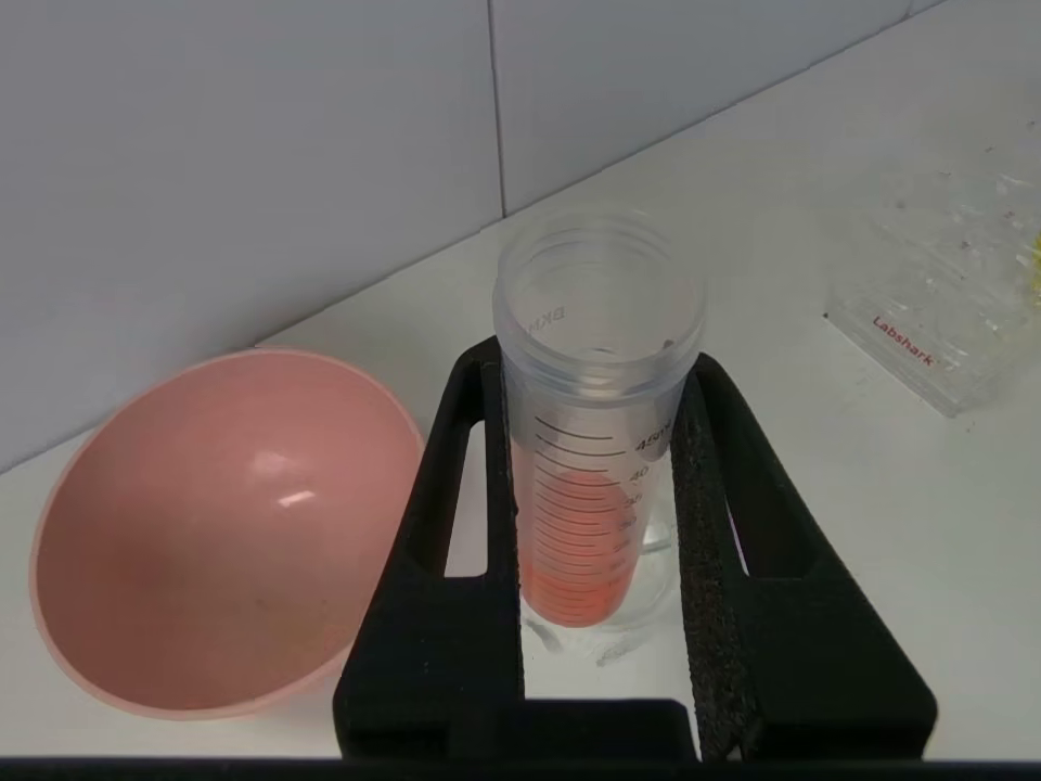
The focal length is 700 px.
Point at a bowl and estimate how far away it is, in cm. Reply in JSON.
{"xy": [226, 506], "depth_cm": 32.9}
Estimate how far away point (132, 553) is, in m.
0.297
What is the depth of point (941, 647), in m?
0.304
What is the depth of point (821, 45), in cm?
53.1
